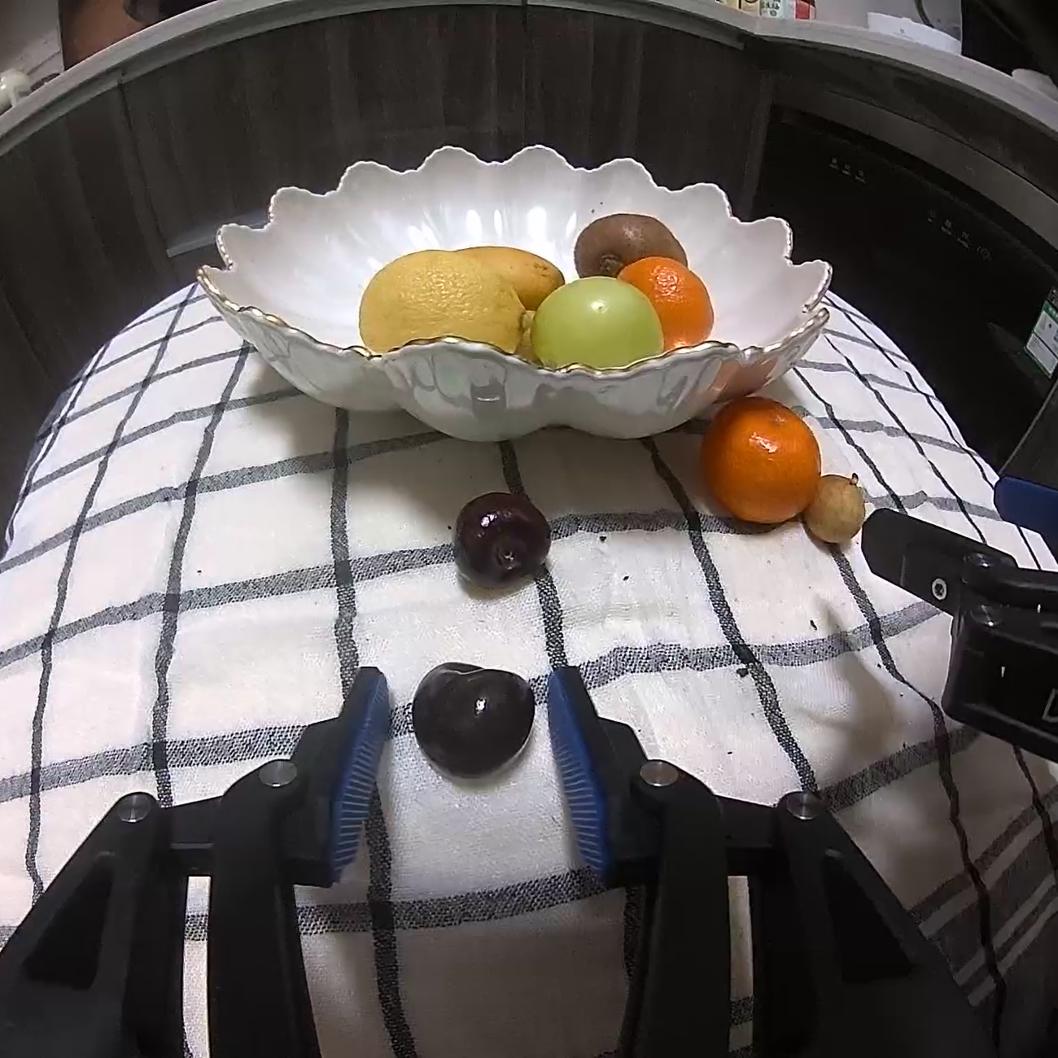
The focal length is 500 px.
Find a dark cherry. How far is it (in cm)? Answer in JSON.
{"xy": [474, 714], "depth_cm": 10.3}
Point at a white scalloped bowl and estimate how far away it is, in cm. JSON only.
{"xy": [290, 288], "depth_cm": 21.3}
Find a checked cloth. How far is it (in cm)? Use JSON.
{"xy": [221, 541], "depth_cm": 15.9}
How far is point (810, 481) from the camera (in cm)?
14.0
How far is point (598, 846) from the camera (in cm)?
7.0
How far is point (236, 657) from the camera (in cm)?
13.4
